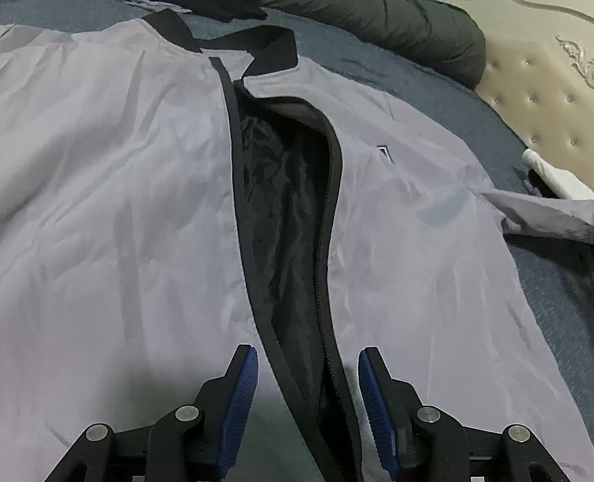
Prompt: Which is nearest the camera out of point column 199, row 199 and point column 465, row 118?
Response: It looks like point column 199, row 199 is nearer.

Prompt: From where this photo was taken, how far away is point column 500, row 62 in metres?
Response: The depth is 0.750 meters.

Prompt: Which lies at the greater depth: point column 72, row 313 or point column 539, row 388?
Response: I'd go with point column 539, row 388.

